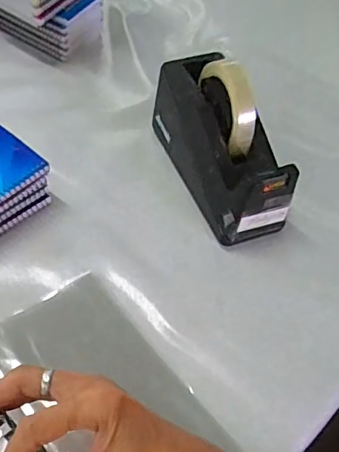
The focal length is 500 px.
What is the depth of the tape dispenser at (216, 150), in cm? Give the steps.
Edge pixels: (176, 59), (274, 233)
Physical span ≈ 21.3 cm
Apparent span = √((274 - 176)² + (233 - 59)²) = 200 px
Depth = focal length · physical span / apparent span = 500 · 21.3 / 200 = 53.2 cm
